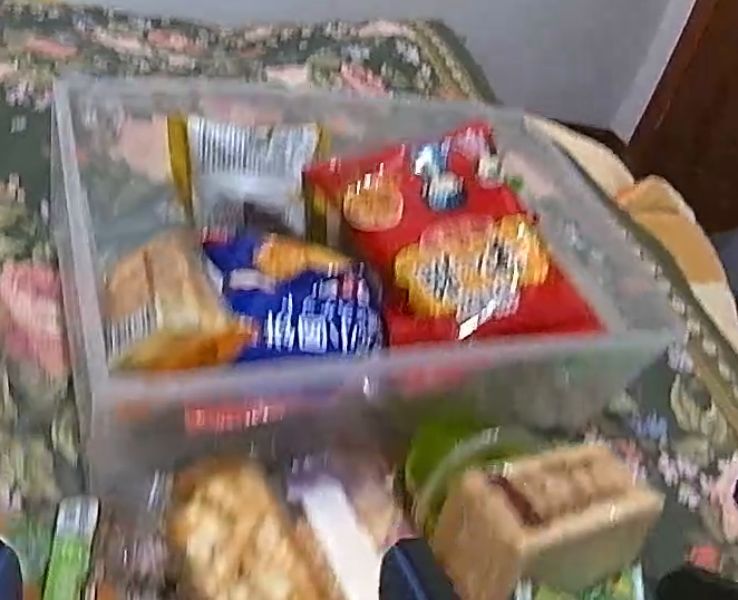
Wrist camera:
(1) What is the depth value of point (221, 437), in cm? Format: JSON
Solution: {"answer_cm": 21.1}
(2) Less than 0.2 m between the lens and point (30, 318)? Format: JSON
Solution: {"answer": false}
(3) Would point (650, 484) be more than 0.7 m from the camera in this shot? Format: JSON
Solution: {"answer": false}
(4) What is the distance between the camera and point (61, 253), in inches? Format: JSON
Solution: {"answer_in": 10.6}
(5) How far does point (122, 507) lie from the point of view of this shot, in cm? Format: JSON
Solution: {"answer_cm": 22.1}
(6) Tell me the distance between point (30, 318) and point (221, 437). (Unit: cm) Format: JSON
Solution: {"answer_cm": 11.1}
